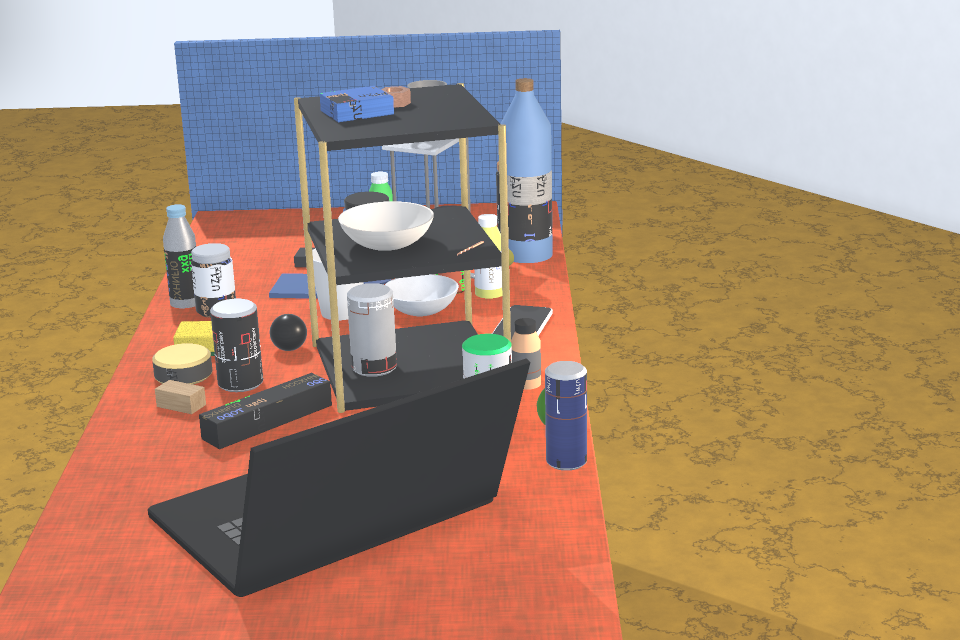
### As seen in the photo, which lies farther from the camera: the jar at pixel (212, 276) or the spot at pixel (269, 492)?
The jar at pixel (212, 276).

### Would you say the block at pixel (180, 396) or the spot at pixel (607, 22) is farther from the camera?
The spot at pixel (607, 22).

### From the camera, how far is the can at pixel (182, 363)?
About 2.3 meters.

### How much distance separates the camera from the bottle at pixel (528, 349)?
About 2.2 meters.

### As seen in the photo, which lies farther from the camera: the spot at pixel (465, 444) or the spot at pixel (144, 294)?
The spot at pixel (144, 294).

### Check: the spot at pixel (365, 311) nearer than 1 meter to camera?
No.

